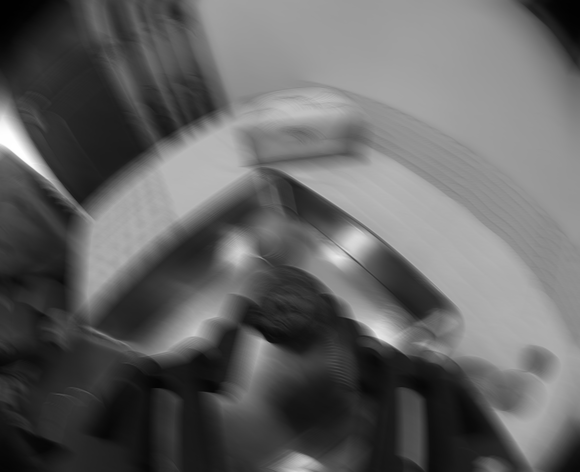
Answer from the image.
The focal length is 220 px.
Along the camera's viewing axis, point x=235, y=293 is 176 millimetres out.
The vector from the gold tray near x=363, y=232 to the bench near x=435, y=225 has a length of 105 millimetres.
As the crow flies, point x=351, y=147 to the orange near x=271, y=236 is 150 millimetres.
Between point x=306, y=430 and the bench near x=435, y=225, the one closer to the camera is point x=306, y=430.
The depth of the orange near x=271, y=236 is 163 millimetres.
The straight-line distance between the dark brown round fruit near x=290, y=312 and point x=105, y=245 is 298 millimetres.
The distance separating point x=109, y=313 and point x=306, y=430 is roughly 182 millimetres.
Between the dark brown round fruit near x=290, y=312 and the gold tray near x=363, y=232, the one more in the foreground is the dark brown round fruit.
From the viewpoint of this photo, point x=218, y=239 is 186 millimetres away.
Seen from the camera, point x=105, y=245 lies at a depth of 241 millimetres.
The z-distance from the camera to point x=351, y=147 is 229 millimetres.
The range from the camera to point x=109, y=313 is 143 millimetres.
